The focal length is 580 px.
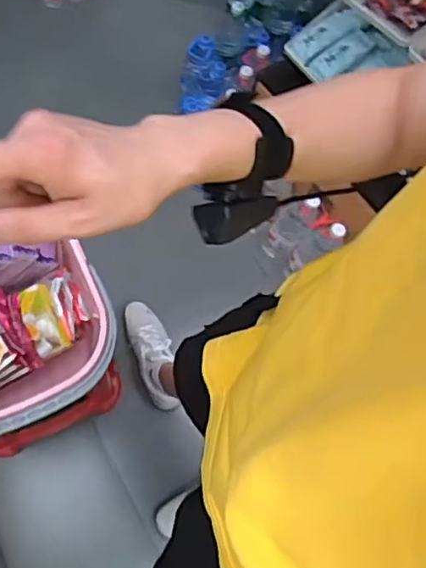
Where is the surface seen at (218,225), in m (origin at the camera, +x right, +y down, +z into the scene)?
(0.001, -0.047, 0.438)

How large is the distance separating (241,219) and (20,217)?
18.4cm

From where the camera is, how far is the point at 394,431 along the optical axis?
31.7cm

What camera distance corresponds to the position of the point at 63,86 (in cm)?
211.8

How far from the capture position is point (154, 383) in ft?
4.719

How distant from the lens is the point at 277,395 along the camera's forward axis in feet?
1.414

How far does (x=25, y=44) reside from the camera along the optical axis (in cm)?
192.6

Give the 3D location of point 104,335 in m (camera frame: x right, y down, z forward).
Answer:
(-0.158, 0.068, 0.827)

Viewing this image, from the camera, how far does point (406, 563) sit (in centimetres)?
32.8

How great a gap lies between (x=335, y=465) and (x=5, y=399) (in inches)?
28.71

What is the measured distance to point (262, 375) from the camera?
47.4 centimetres

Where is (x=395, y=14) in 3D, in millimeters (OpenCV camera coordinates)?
(367, -561, 1209)

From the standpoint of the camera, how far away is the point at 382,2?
120.8 cm

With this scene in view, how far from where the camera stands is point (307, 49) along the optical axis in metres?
1.330
